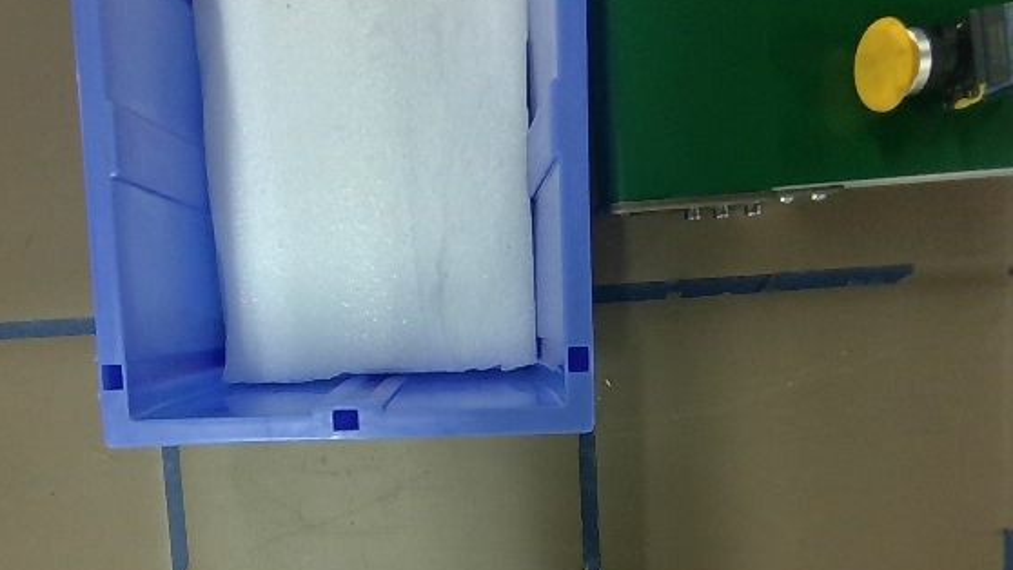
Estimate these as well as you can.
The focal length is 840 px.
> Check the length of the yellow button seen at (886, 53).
It comes to about 1.6 inches.
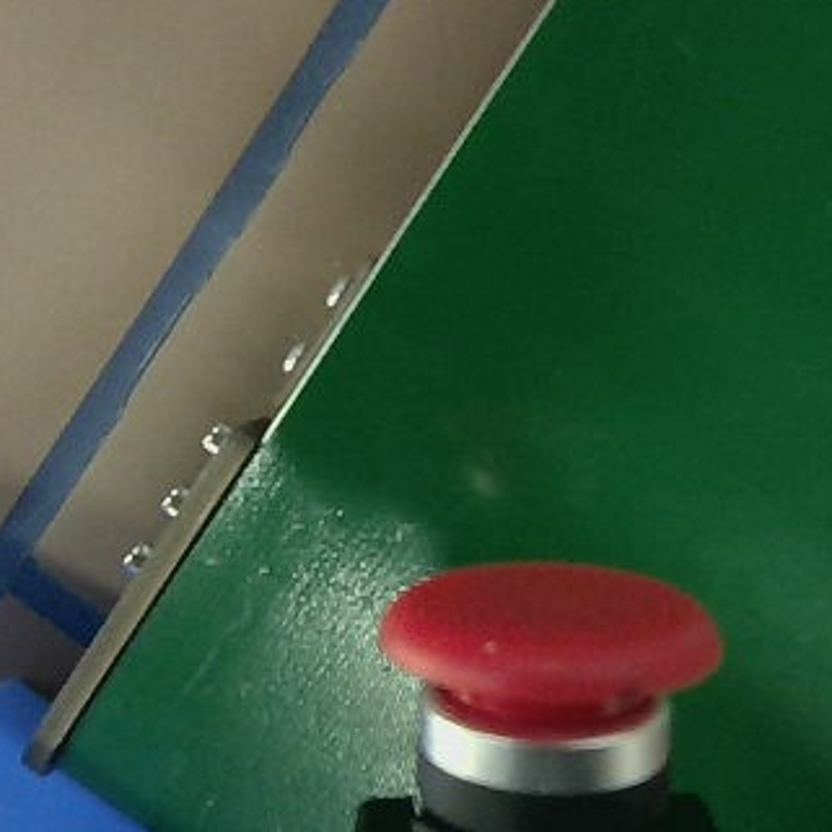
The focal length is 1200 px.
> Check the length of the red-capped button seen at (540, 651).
It comes to about 1.6 inches.
